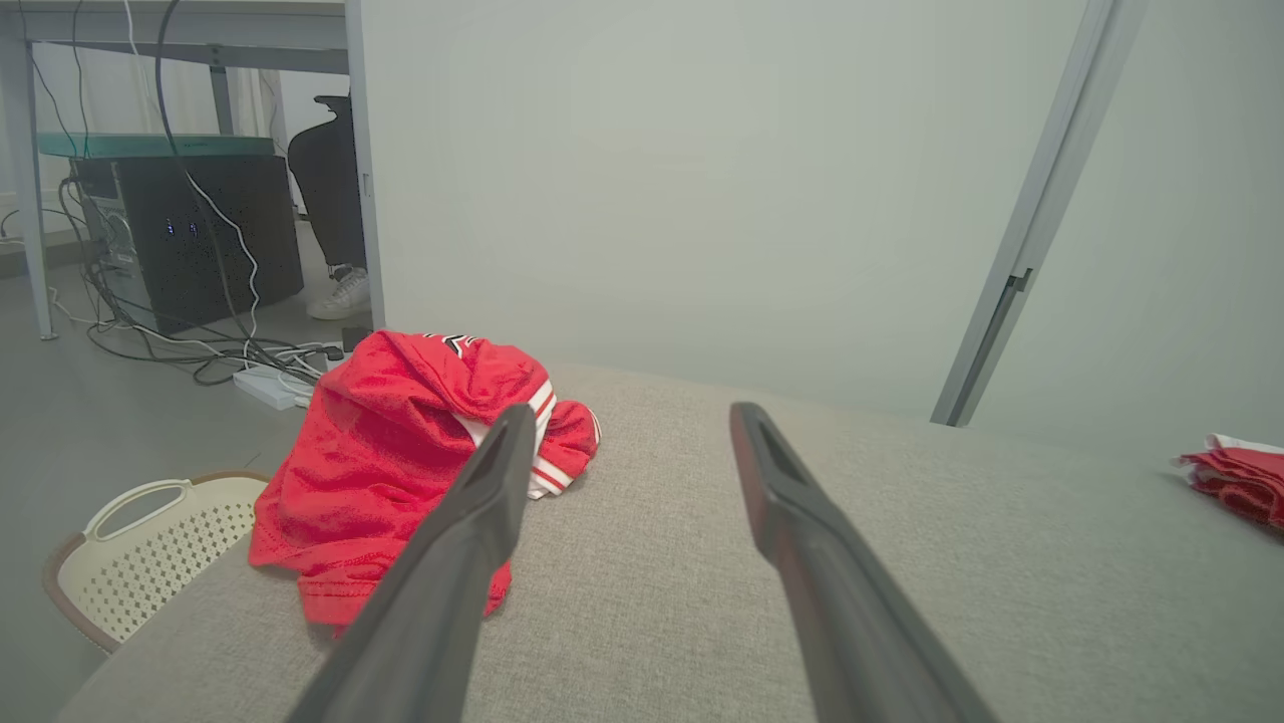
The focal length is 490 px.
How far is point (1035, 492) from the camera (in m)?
0.379
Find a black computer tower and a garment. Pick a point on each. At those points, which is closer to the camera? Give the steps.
Black computer tower: pixel (148, 232), depth ≈ 124.4 cm
Garment: pixel (323, 147), depth ≈ 147.9 cm
Compare the depths: 124.4 < 147.9
Closer: black computer tower
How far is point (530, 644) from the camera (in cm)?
22.9
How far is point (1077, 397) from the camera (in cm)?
73.9
